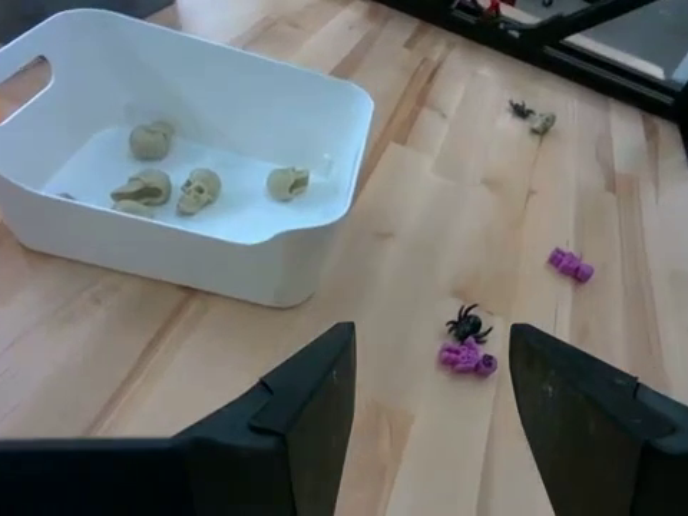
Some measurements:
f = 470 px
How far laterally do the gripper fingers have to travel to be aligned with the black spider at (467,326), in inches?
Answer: 1.5 inches to the right
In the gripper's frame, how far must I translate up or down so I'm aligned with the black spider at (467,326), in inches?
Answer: 3.3 inches down
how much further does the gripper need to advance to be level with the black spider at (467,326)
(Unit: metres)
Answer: 0.169 metres
